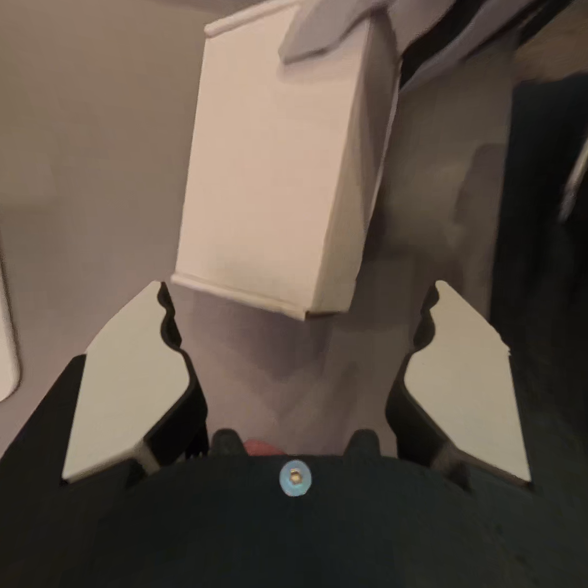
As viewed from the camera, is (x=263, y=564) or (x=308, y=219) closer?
(x=263, y=564)

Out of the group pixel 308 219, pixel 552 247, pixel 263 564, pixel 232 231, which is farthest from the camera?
pixel 552 247

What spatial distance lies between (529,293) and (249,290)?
0.24m

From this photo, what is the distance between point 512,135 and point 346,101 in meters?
0.22

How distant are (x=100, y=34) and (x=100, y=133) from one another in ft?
0.22

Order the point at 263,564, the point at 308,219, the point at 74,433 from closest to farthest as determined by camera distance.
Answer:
the point at 263,564 → the point at 74,433 → the point at 308,219

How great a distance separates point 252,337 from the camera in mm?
231

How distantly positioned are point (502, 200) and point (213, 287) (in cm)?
25.7

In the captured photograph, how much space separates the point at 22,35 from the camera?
191mm

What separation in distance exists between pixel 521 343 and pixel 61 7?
447 millimetres

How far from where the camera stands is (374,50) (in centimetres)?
11.8

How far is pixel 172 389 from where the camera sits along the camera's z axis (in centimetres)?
6.9

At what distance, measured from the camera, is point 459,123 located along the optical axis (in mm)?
216

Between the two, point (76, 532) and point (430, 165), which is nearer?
point (76, 532)

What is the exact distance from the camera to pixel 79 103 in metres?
0.20

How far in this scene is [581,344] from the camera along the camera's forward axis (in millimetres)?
209

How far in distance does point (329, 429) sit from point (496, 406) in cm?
20.6

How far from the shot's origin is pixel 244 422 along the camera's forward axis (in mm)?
241

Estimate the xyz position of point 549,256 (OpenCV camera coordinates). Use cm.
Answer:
(21.3, -3.1, 21.8)

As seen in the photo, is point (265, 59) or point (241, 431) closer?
point (265, 59)

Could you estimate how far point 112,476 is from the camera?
0.05 metres

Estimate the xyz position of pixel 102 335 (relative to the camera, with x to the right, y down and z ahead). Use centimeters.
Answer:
(-6.3, 1.3, 8.7)

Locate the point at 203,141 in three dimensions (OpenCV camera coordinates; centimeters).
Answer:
(-5.4, -9.1, 15.9)
